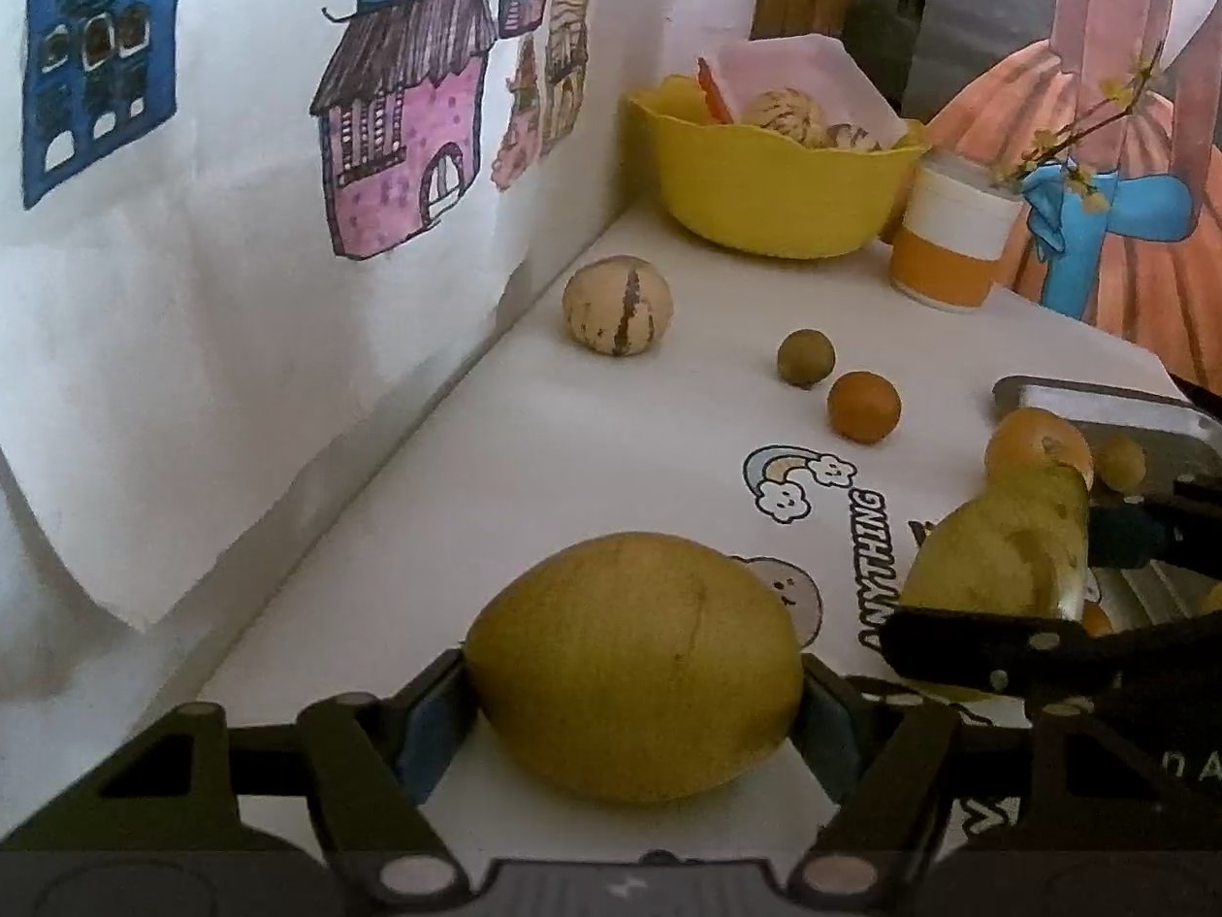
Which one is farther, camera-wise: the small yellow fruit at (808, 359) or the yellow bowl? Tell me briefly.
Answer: The yellow bowl.
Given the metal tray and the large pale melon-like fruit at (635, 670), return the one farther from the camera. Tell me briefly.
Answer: The metal tray is further.
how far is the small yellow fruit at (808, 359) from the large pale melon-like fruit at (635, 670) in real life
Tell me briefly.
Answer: Estimated: 23.0 cm.
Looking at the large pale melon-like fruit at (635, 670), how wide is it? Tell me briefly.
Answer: 6.0 cm or so.
